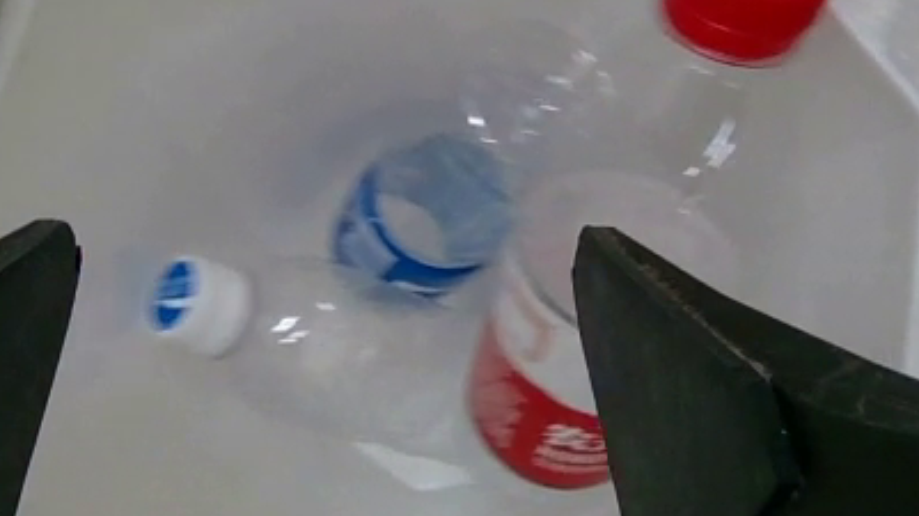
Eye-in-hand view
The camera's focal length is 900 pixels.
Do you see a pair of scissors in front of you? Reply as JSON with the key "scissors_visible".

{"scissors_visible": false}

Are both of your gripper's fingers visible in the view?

Yes, a dark finger shows on each side of the view.

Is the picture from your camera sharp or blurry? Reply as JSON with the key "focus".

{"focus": "blurry"}

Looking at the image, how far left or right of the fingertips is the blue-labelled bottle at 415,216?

1.1 inches right

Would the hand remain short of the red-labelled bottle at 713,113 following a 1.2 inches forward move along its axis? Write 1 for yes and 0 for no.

1

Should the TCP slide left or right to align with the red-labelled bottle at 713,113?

right

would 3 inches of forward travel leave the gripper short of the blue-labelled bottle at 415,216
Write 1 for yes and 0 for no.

1

